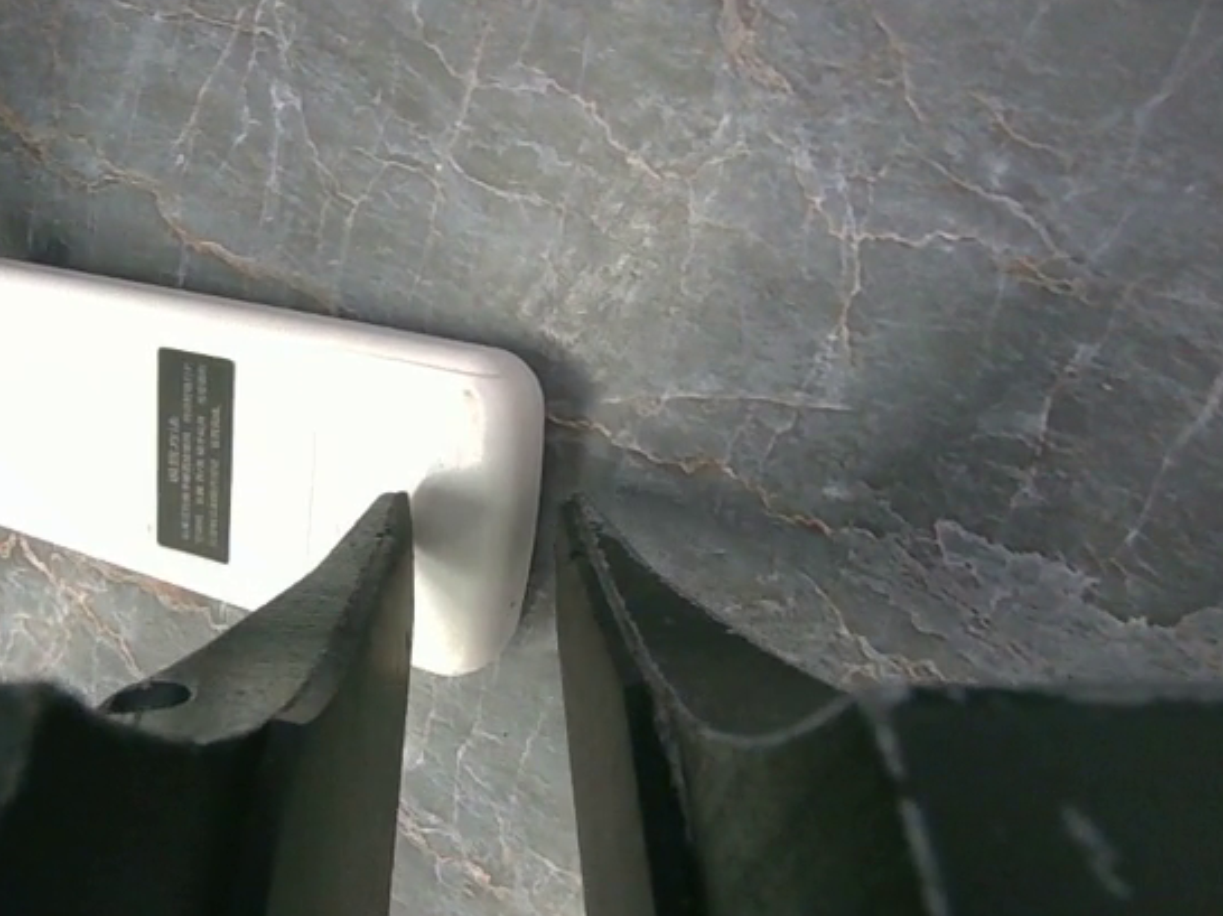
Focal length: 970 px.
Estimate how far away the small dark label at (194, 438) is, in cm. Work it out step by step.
Real size ≈ 3.6 cm
Edge pixels: (192, 551), (196, 354)
Size in the image = √((196 - 192)² + (551 - 354)²) = 197 px
Depth = focal length × real size / size in the image = 970 × 3.6 / 197 = 17.7 cm
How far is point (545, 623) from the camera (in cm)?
16.5
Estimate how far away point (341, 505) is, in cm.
15.8
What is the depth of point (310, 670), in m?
0.08
